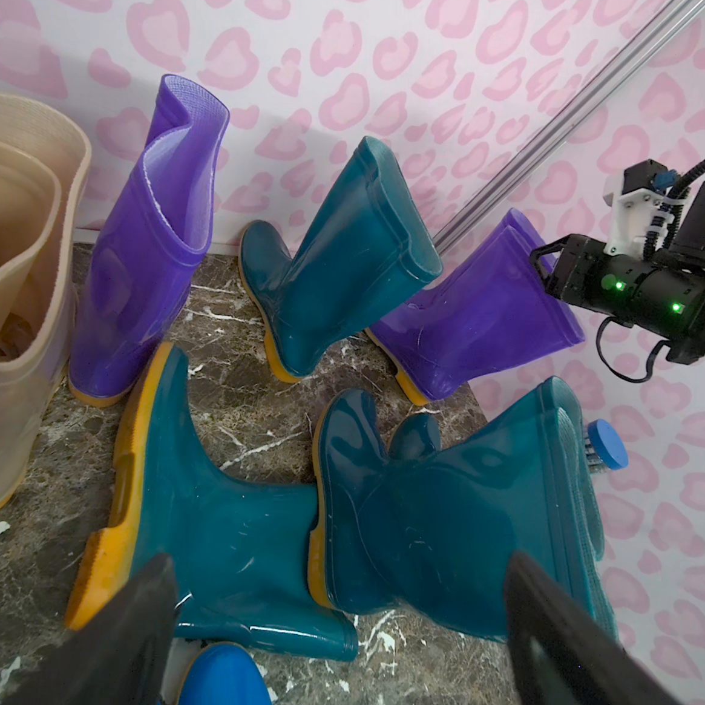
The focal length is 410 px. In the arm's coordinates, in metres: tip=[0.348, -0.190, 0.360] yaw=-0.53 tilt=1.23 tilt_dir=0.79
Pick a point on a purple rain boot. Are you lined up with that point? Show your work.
Purple rain boot: at (151, 247)
Where the gripper would land if lowered straight down: (89, 659)
Gap right in the picture ≈ -0.063 m (measured in the arm's xy plane; from this camera angle, the point appears right of the landing spot)
Gap up in the picture ≈ 0.166 m
Picture right, in the arm's axes = (cos(yaw), sin(yaw)) = (cos(-0.53), sin(-0.53)) = (0.863, -0.506)
Picture up, in the arm's axes = (-sin(yaw), cos(yaw)) = (0.506, 0.863)
Move = gap right × picture right + gap up × picture up = -0.063 × (0.863, -0.506) + 0.166 × (0.506, 0.863) = (0.030, 0.175) m
Target = tip + move = (0.348, -0.190) + (0.030, 0.175) = (0.378, -0.015) m
Length of the move = √(0.030² + 0.175²) = 0.178 m
Lined up (within 0.02 m)? 0.178 ≥ 0.02, so no
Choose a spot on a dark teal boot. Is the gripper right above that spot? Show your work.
Dark teal boot: at (365, 259)
Where the gripper would land if lowered straight down: (89, 659)
Gap right in the picture ≈ 0.116 m
Gap up in the picture ≈ 0.299 m
Picture right, in the arm's axes = (cos(yaw), sin(yaw)) = (cos(-0.53), sin(-0.53)) = (0.863, -0.506)
Picture up, in the arm's axes = (-sin(yaw), cos(yaw)) = (0.506, 0.863)
Move = gap right × picture right + gap up × picture up = 0.116 × (0.863, -0.506) + 0.299 × (0.506, 0.863) = (0.251, 0.199) m
Target = tip + move = (0.348, -0.190) + (0.251, 0.199) = (0.599, 0.009) m
Length of the move = √(0.251² + 0.199²) = 0.320 m
Lined up (within 0.02 m)? 0.320 ≥ 0.02, so no
